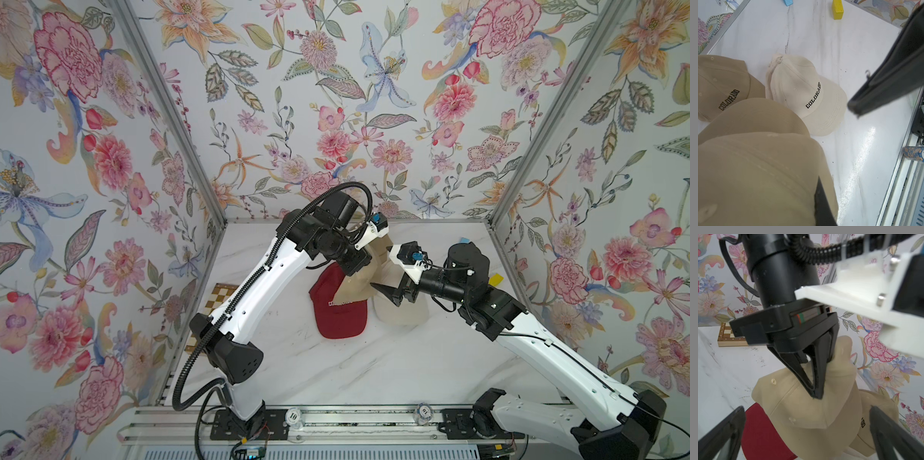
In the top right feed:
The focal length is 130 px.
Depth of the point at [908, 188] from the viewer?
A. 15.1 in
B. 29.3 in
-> A
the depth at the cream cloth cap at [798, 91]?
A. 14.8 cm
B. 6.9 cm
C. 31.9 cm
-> C
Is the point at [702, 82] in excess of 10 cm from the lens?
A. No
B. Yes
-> B
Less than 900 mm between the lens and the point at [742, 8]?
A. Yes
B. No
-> A
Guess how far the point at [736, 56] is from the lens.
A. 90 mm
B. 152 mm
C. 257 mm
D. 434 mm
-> D
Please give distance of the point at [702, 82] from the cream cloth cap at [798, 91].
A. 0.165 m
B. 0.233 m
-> B
